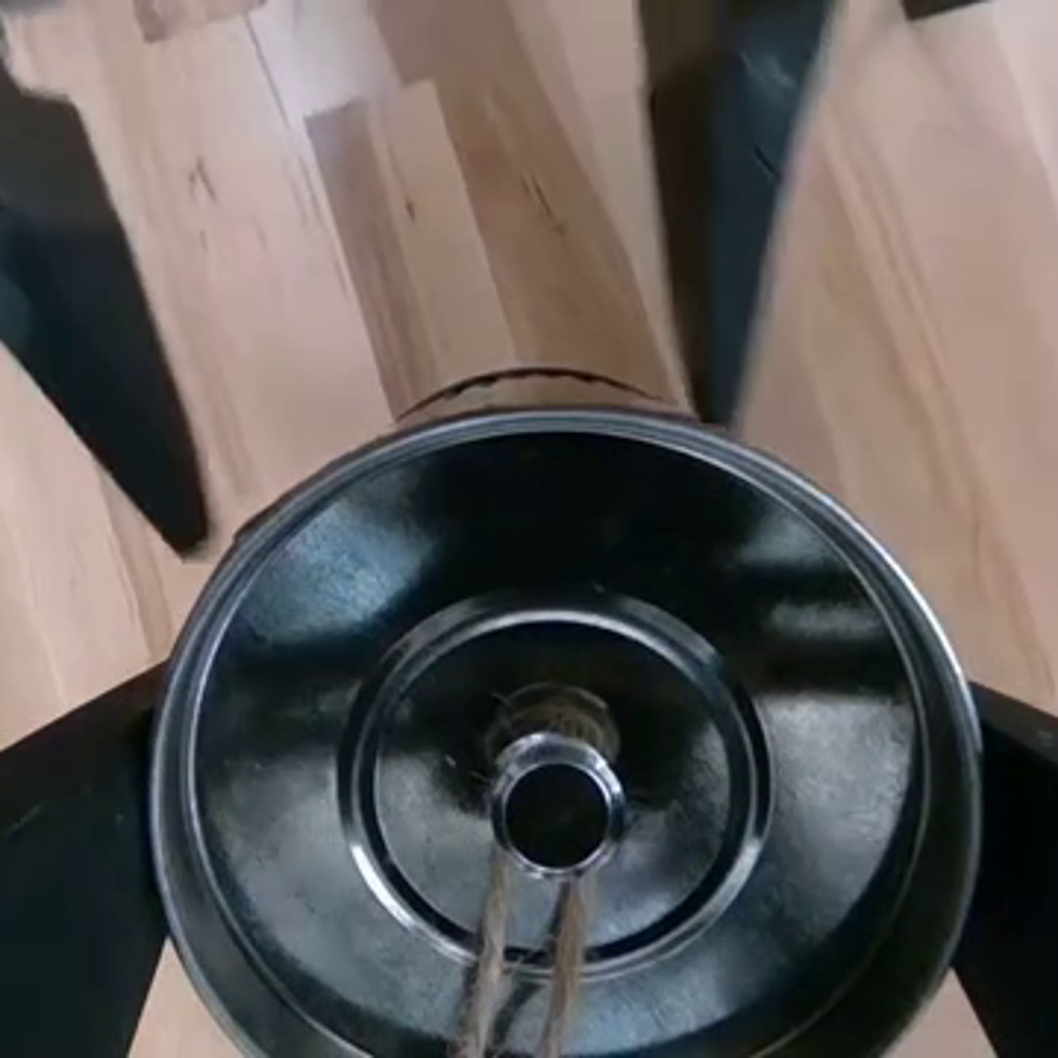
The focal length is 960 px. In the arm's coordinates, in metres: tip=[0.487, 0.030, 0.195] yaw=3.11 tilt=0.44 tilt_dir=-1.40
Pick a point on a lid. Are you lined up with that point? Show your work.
Lid: at (571, 556)
Spot straight below the gripper: (551, 693)
Error right in the image ~ 0.002 m
Error up in the image ~ 0.014 m
Image right, in the arm's axes = (cos(yaw), sin(yaw)) = (cos(3.11), sin(3.11)) = (-1.000, 0.032)
Image up, in the arm's axes = (-sin(yaw), cos(yaw)) = (-0.032, -1.000)
Move = error right * image right + error up * image up = 0.002 * (-1.000, 0.032) + 0.014 * (-0.032, -1.000) = (-0.002, -0.014) m
Target = tip + move = (0.487, 0.030) + (-0.002, -0.014) = (0.485, 0.016) m
Length of the move = sqrt((-0.002)**2 + (-0.014)**2) = 0.014 m
Lined up (within 0.02 m)? 0.014 < 0.02, so yes
